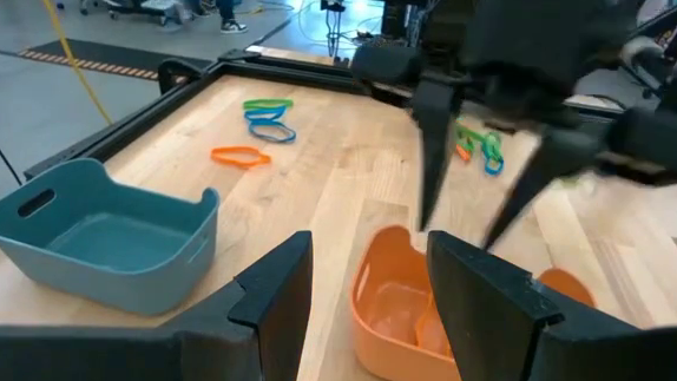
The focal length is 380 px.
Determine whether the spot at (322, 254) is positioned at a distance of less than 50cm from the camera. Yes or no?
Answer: yes
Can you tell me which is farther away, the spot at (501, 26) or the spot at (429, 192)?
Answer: The farther one is the spot at (429, 192).
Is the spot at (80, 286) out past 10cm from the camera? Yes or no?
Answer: yes
